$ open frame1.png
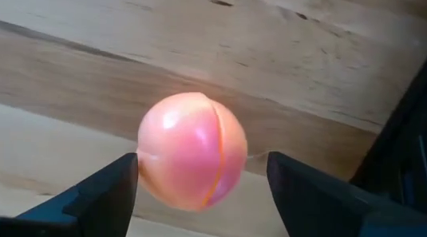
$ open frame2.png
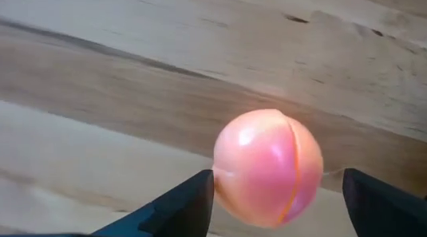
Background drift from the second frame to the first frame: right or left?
left
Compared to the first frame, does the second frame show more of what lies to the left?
yes
